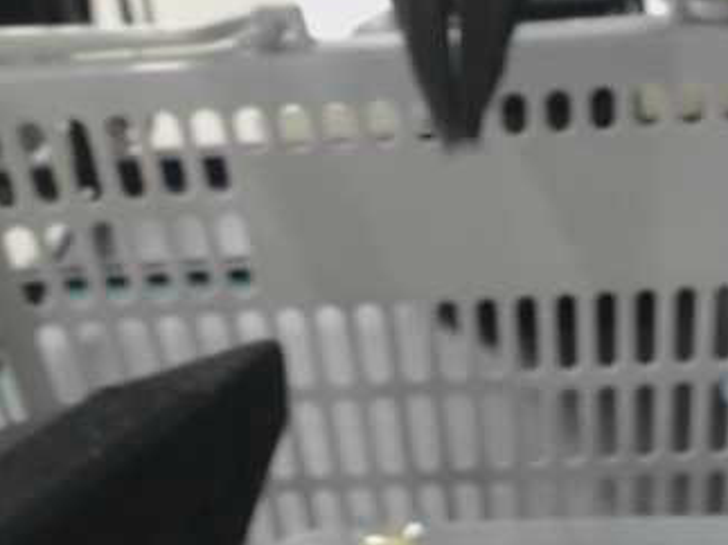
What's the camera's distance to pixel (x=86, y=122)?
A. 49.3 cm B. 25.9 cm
A

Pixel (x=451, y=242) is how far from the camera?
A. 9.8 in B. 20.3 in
B

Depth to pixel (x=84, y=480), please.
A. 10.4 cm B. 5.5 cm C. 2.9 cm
A

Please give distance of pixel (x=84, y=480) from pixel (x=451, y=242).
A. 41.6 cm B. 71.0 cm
A

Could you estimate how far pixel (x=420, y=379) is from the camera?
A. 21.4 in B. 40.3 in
A

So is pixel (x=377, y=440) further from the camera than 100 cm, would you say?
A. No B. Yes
A

